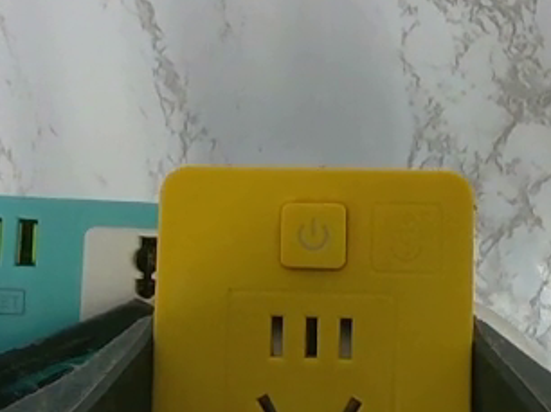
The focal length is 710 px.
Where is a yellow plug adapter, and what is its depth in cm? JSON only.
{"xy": [314, 321], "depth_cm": 12.6}
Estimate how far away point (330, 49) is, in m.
0.291
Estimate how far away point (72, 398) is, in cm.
10.0
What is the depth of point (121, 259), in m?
0.186
